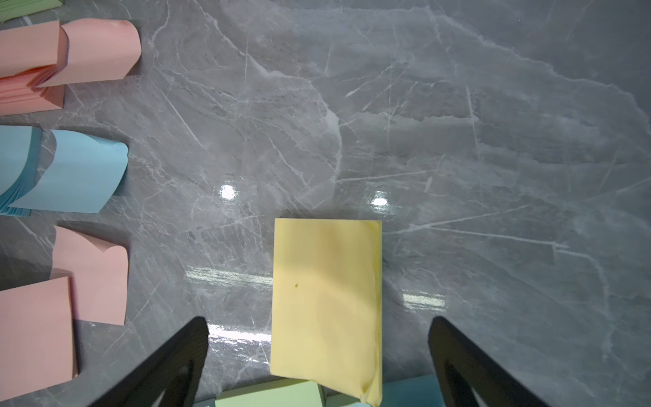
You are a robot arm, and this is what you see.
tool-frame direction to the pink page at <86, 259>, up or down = down
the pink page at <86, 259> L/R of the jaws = left
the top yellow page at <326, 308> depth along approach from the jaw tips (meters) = 0.042
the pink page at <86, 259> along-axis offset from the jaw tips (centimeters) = 9.0
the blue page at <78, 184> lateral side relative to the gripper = left
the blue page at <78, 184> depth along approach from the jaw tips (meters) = 0.114
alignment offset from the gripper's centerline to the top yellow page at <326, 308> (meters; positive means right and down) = (0.004, 0.040)
